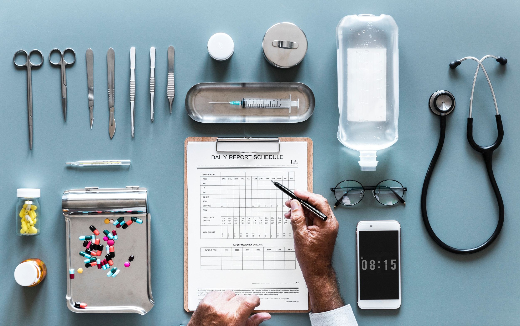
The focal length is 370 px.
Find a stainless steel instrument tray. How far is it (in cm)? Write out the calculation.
Position in the image: (247, 91)
Endpoints: (185, 102), (314, 102)
Size in the image = 314 − 185 = 129 px
True size ≈ 22.1 cm
Depth = focal length × true size / size in the image = 370 × 22.1 / 129 = 63.4 cm
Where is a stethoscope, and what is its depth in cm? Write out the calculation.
Position in the image: (444, 109)
Endpoints: (461, 252), (467, 56)
Size in the image = √((467 − 461)² + (252 − 56)²) = 196 px
True size ≈ 33.8 cm
Depth = focal length × true size / size in the image = 370 × 33.8 / 196 = 63.8 cm
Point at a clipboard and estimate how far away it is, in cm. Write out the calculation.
Position in the image: (238, 148)
Endpoints: (184, 308), (259, 138)
Size in the image = √((259 − 184)² + (308 − 138)²) = 186 px
True size ≈ 32.0 cm
Depth = focal length × true size / size in the image = 370 × 32.0 / 186 = 63.7 cm
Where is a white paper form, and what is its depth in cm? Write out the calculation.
Position in the image: (244, 224)
Endpoints: (238, 152), (257, 308)
Size in the image = √((257 − 238)² + (308 − 152)²) = 157 px
True size ≈ 27.2 cm
Depth = focal length × true size / size in the image = 370 × 27.2 / 157 = 64.1 cm
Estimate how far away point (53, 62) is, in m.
0.638
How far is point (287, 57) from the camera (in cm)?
60.9
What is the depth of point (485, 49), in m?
0.646
